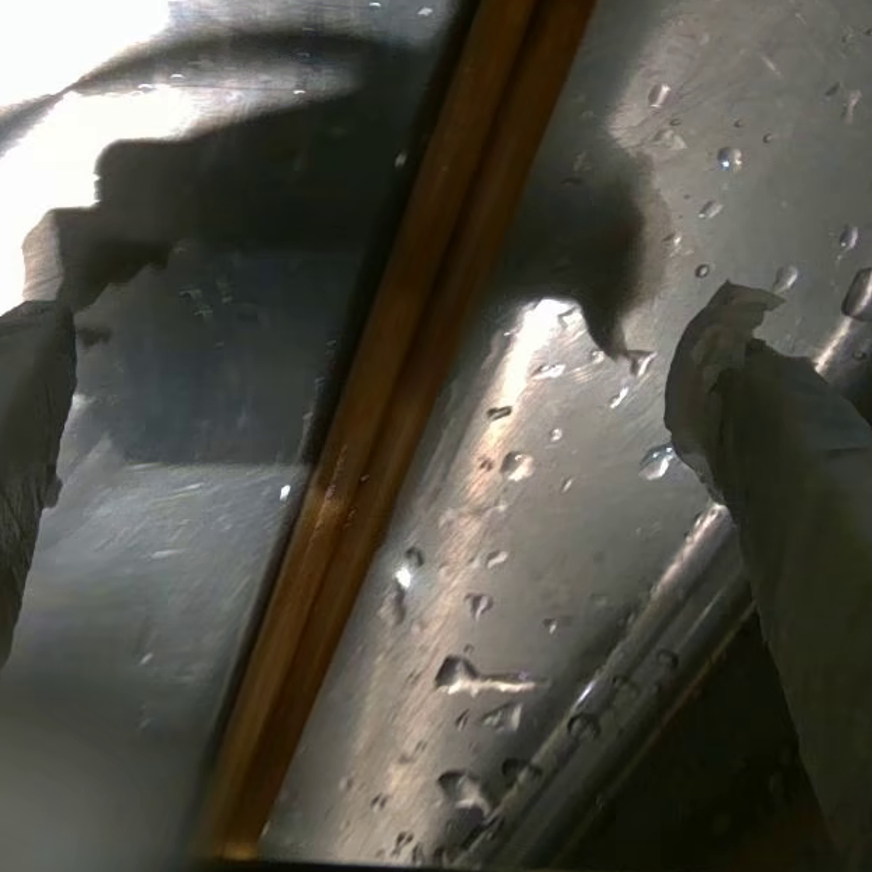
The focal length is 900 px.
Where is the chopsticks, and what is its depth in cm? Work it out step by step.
Pixel: (415, 364)
Opposite edges: (357, 352), (443, 385)
Size in the image = sqrt((443 - 357)**2 + (385 - 352)**2) = 92 px
Actual size ~ 1.6 cm
Depth = focal length * actual size / size in the image = 900 * 1.6 / 92 = 15.7 cm
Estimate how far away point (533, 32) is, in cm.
13.8
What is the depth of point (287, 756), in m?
0.189
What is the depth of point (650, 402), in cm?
17.3
